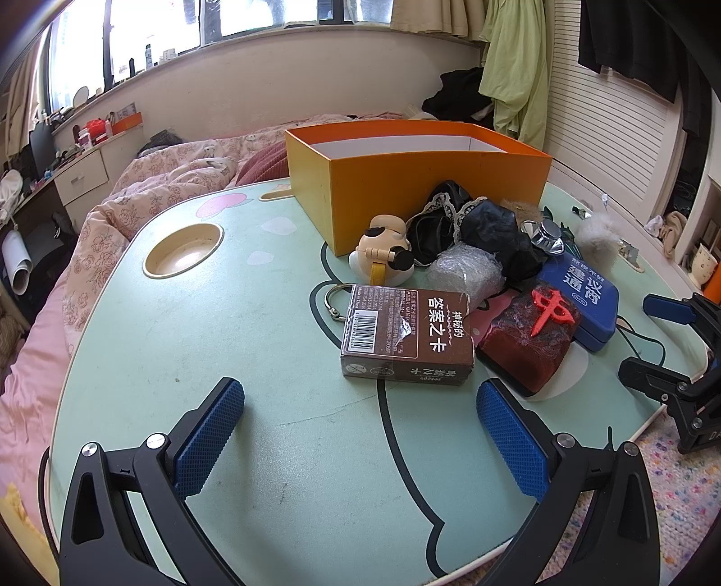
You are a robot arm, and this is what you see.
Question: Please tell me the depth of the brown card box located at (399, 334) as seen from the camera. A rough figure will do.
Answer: 11 centimetres

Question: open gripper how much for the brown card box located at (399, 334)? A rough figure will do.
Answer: 5 centimetres

